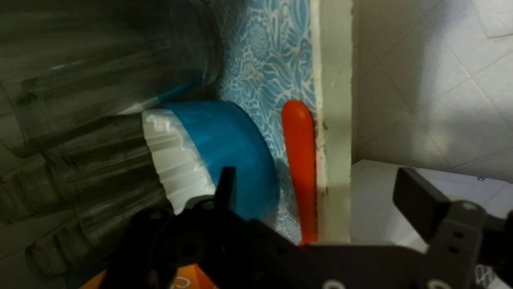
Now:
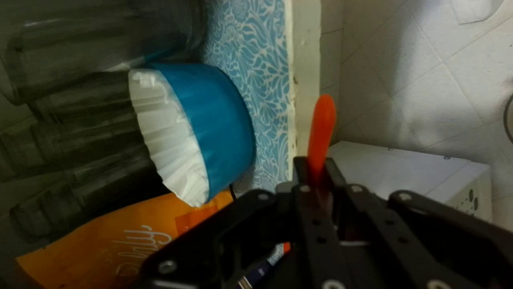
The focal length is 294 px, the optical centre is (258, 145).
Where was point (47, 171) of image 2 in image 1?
[62, 209]
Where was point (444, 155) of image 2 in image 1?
[478, 176]
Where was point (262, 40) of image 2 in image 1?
[286, 81]
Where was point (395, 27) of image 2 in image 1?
[416, 42]
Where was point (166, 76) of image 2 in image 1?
[181, 119]
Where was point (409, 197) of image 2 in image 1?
on the gripper
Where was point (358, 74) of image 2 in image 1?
[378, 90]
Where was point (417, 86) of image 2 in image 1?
[443, 102]
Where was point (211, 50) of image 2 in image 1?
[228, 86]
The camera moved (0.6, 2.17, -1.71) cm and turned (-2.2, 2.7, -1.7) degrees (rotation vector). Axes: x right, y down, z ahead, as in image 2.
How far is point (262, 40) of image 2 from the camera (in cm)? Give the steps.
Same point in image 1: (286, 81)
Lens distortion: small
With the camera's turn undone = (286, 81) rotated by (2.2, -2.7, 1.7) degrees = (274, 70)
Shift in y = 70 − 40 = 30 px
Pixels from centre = 70 − 145 = -75 px
Depth = (focal length × move down − pixels from centre × move ahead) / shift = (294 × 2.17 − (-75) × (-1.71)) / 30 = (637.98 − 128.25) / 30 = 509.73 / 30 = 17.0 cm
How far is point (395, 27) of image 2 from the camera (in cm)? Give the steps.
Same point in image 1: (416, 42)
Lens distortion: small
With the camera's turn undone = (416, 42) rotated by (2.2, -2.7, 1.7) degrees = (404, 36)
Shift in x = 404 − 395 = 9 px, too small to triangulate
Estimated depth ≈ 48.0 cm
